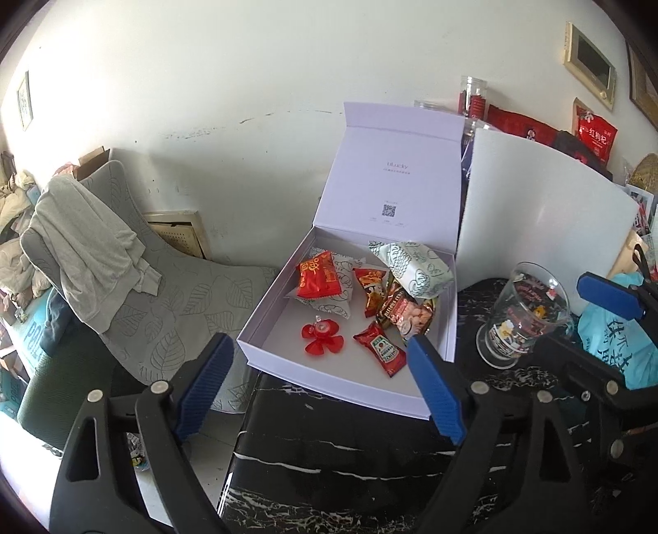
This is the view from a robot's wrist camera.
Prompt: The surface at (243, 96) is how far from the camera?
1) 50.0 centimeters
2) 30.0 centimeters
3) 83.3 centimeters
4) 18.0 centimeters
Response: 1

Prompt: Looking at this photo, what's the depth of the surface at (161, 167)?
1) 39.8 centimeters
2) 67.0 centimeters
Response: 2

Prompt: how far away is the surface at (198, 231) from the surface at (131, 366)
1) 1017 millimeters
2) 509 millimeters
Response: 2

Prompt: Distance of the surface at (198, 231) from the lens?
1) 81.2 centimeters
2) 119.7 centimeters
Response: 1

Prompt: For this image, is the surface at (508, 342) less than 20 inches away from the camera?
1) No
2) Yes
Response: 2

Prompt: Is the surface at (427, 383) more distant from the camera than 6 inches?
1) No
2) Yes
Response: 1

